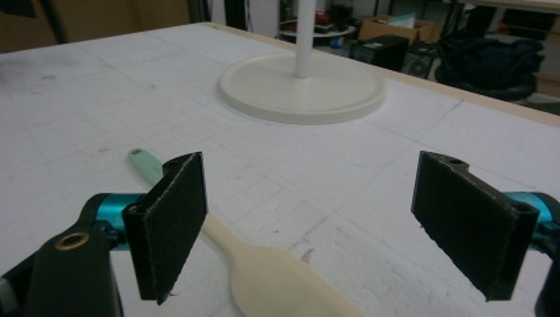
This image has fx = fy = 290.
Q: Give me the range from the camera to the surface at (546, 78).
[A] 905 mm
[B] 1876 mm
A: [B]
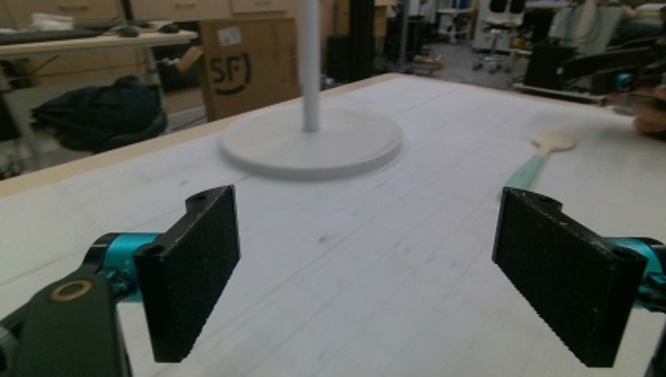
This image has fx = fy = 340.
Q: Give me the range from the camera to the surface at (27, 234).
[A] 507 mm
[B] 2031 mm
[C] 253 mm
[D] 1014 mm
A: [C]
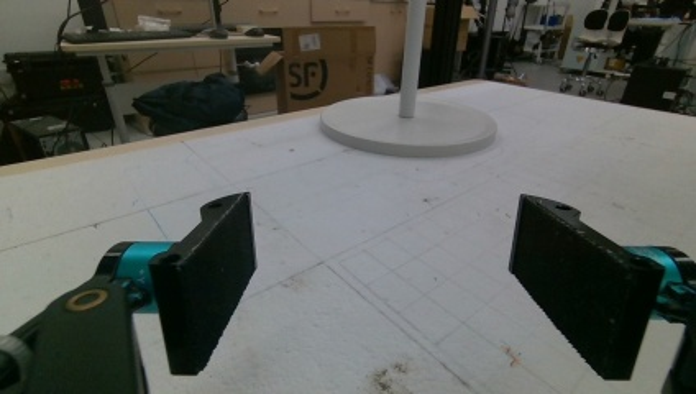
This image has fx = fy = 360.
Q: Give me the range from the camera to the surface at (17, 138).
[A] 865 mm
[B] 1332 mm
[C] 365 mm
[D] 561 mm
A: [B]
